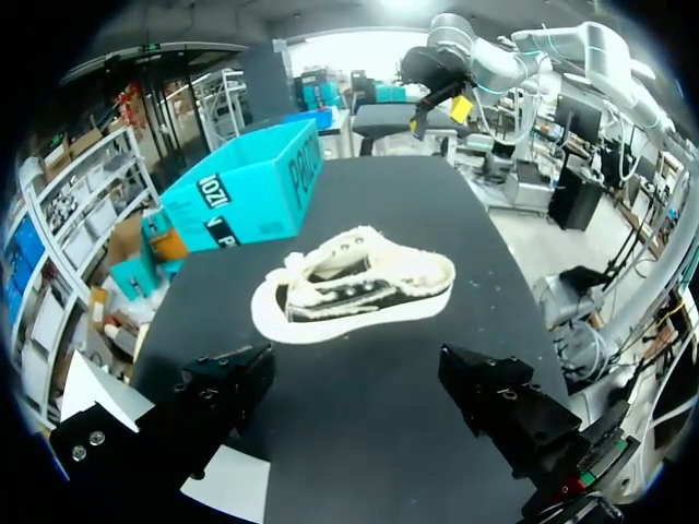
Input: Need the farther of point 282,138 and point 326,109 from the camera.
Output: point 326,109
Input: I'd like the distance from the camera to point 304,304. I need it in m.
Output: 0.227
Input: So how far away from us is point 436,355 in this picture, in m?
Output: 0.248
